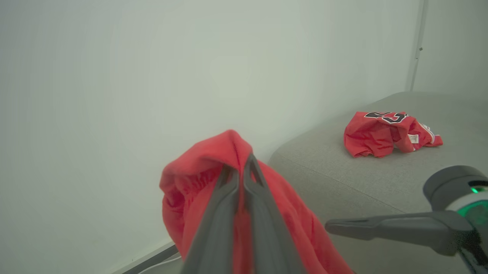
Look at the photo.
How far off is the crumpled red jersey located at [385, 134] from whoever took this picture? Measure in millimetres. 454
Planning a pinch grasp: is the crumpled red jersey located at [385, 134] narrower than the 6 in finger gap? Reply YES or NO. YES
